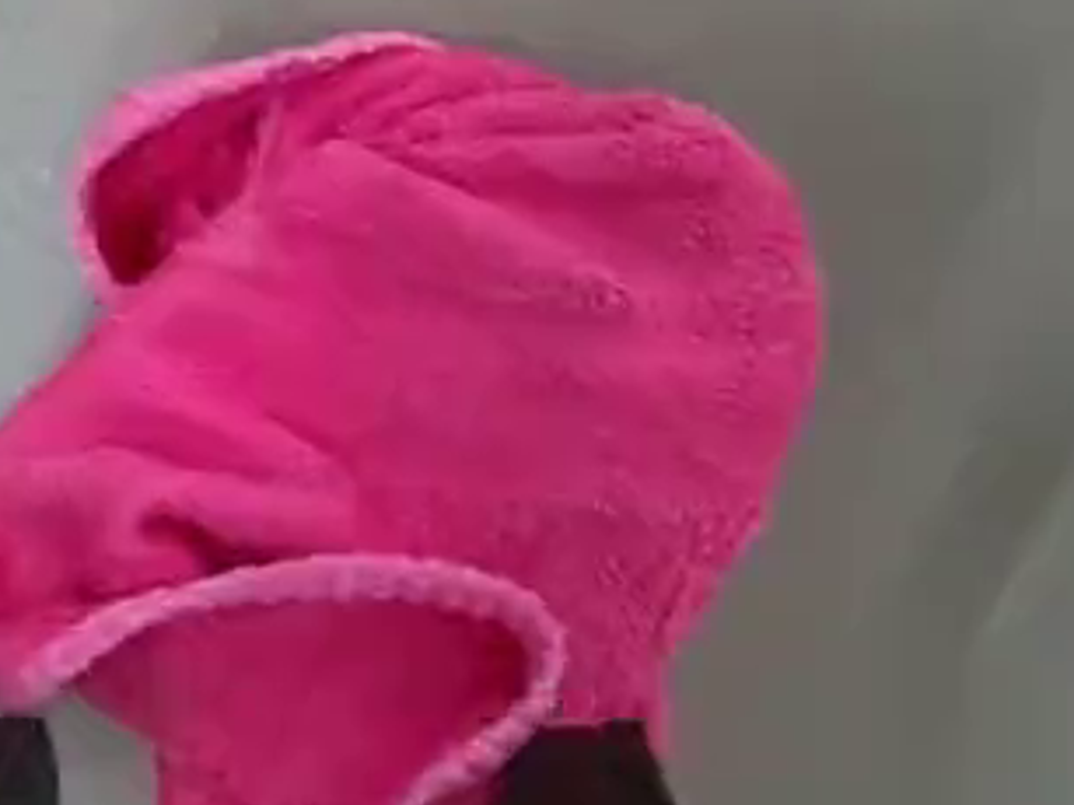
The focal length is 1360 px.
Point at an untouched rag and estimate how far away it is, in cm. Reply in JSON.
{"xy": [393, 467], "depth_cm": 16.3}
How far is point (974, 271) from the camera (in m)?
0.20
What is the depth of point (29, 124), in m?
0.19
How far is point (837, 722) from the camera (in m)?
0.21
